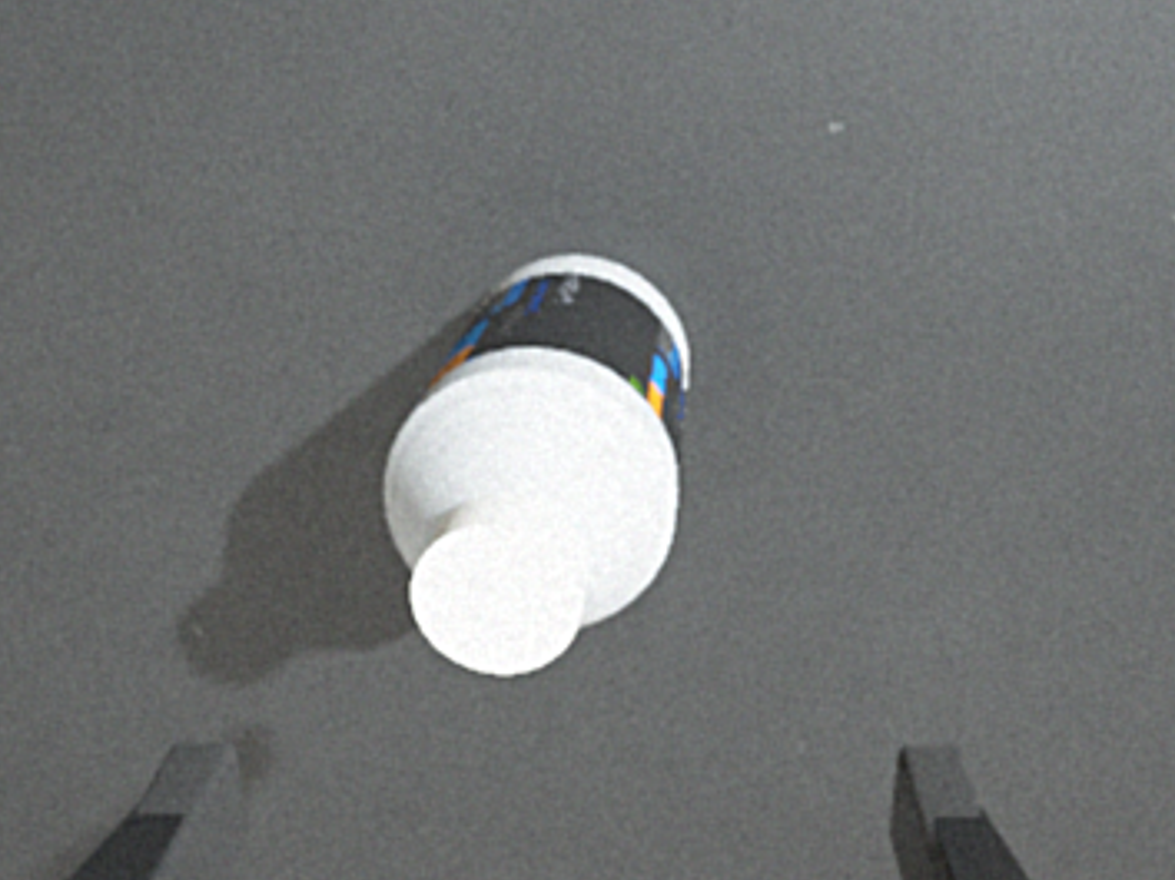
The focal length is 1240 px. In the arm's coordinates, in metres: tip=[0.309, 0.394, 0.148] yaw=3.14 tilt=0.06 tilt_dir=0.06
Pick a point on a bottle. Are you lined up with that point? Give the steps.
Bottle: pixel (542, 463)
Going straight down, the gripper lands at: (634, 435)
Offset right in the image ≈ -0.016 m
Offset up in the image ≈ 0.000 m
Image right, in the arm's axes = (cos(yaw), sin(yaw)) = (cos(3.14), sin(3.14)) = (-1.000, 0.002)
Image up, in the arm's axes = (-sin(yaw), cos(yaw)) = (-0.002, -1.000)
Move = offset right × image right + offset up × image up = -0.016 × (-1.000, 0.002) + 0.000 × (-0.002, -1.000) = (0.016, 0.000) m
Goal = tip + move = (0.309, 0.394) + (0.016, 0.000) = (0.325, 0.394) m
Length of the move = √(0.016² + 0.000²) = 0.016 m
Lined up (within 0.02 m)? 0.016 < 0.02, so yes
